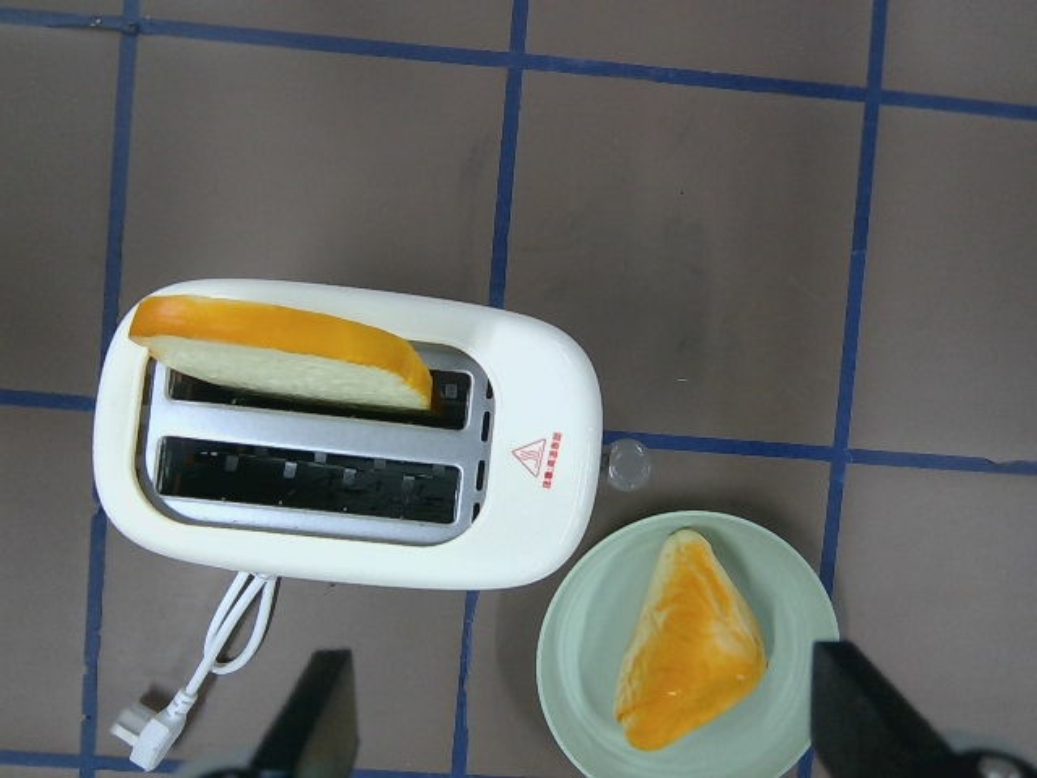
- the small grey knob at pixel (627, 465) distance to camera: 35.6 cm.
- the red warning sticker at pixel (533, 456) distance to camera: 33.3 cm.
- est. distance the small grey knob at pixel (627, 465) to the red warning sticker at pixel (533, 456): 5.0 cm.
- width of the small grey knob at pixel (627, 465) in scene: 2.3 cm.
